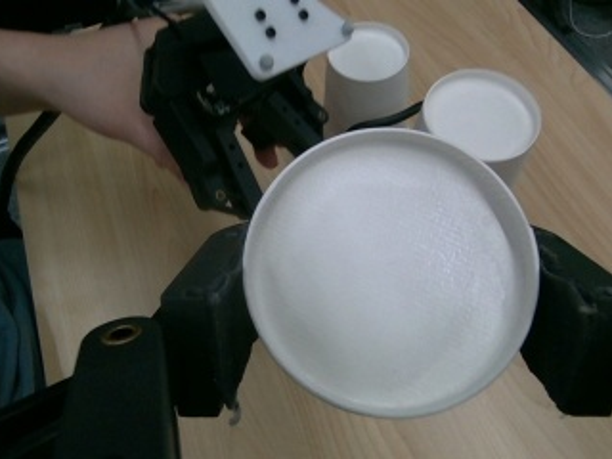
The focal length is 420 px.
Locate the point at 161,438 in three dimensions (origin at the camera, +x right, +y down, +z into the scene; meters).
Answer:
(-0.017, 0.025, 0.050)

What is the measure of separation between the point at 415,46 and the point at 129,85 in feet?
1.130

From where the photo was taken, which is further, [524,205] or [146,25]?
[524,205]

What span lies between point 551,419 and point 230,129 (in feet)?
1.010

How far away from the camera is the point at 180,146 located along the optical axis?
210 millimetres

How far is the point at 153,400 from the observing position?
56 mm

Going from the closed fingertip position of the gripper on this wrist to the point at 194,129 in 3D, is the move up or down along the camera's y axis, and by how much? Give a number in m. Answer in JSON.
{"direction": "up", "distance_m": 0.055}

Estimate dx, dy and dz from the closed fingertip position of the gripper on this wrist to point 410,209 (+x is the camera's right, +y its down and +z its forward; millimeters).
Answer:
(2, -11, -28)

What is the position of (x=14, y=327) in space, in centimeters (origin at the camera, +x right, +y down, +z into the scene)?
(-22.6, 7.7, 34.5)

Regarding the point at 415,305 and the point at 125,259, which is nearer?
the point at 415,305

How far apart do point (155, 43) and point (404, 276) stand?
17.5cm

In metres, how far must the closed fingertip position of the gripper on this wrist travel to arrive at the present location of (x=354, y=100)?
0.187

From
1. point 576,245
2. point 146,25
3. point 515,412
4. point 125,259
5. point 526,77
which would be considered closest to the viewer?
point 146,25

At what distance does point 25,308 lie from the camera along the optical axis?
0.377 metres

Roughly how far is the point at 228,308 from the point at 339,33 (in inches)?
6.09

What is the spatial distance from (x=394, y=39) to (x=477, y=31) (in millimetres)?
260

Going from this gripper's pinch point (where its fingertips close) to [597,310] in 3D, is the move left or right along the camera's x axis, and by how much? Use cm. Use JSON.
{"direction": "right", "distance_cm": 2.8}

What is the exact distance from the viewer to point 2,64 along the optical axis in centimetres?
25.1

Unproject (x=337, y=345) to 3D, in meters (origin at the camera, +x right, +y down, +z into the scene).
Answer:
(0.006, 0.022, 0.079)

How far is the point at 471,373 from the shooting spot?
74mm

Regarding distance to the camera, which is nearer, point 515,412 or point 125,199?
point 515,412

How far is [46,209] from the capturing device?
1.392 ft

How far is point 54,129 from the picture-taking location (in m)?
0.467

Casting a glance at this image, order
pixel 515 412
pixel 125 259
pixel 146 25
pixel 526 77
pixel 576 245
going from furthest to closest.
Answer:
pixel 526 77 > pixel 125 259 > pixel 576 245 > pixel 515 412 > pixel 146 25

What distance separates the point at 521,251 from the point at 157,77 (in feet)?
0.580

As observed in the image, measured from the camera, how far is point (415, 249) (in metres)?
0.081

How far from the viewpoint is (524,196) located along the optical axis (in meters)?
0.375
